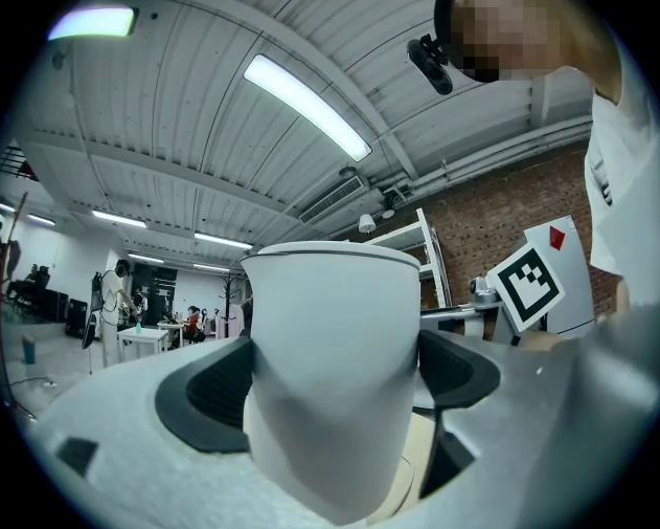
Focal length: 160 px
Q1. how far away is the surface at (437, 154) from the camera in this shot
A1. 1.66m

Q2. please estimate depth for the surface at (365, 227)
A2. 1.94m

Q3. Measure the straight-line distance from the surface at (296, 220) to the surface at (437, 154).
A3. 2.51m

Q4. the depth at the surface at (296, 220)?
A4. 2.82m

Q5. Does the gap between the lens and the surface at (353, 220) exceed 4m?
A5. No

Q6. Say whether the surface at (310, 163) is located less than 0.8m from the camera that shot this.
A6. No

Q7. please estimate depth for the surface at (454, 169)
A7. 1.45m

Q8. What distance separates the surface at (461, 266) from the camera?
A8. 1.59m

